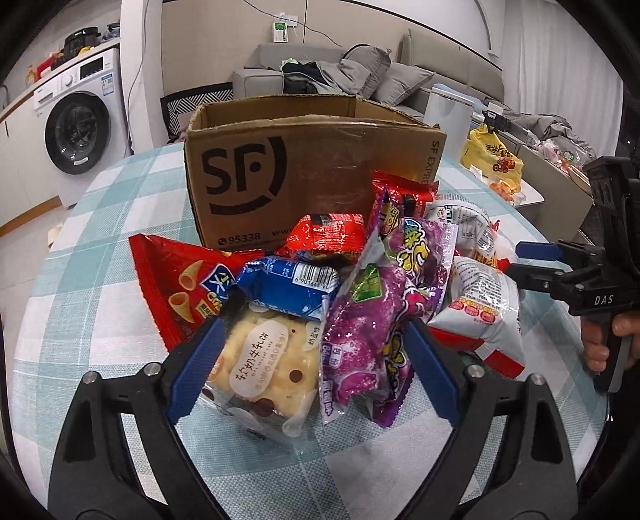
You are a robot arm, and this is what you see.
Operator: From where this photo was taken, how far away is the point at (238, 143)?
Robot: 6.5 inches
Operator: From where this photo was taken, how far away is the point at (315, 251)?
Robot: 7.0 inches
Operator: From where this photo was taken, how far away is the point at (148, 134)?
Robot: 55.6 inches
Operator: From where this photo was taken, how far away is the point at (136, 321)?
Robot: 7.3 inches
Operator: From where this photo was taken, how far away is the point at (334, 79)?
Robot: 61.1 inches
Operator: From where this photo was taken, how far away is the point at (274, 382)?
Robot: 5.8 inches
